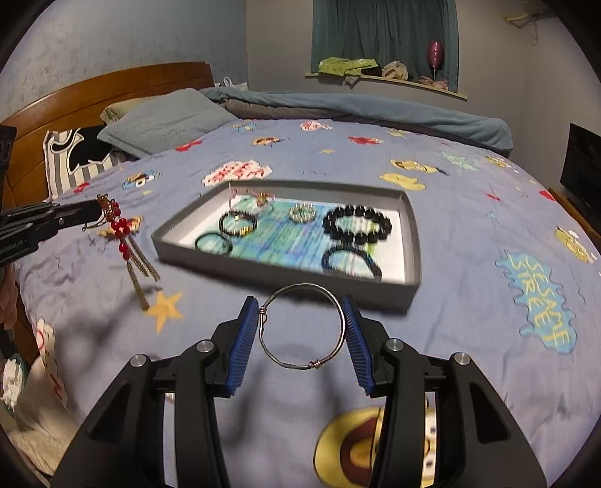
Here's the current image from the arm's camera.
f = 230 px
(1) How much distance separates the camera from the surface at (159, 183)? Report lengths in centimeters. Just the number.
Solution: 49.2
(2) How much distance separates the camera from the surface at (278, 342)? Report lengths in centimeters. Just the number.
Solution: 17.1
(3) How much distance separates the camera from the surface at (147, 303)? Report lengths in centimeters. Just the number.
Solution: 20.3
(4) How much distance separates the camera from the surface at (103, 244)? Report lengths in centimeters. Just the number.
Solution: 28.6
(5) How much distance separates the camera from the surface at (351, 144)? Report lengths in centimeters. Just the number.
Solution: 67.5
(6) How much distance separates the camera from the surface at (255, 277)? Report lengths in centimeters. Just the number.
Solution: 21.0
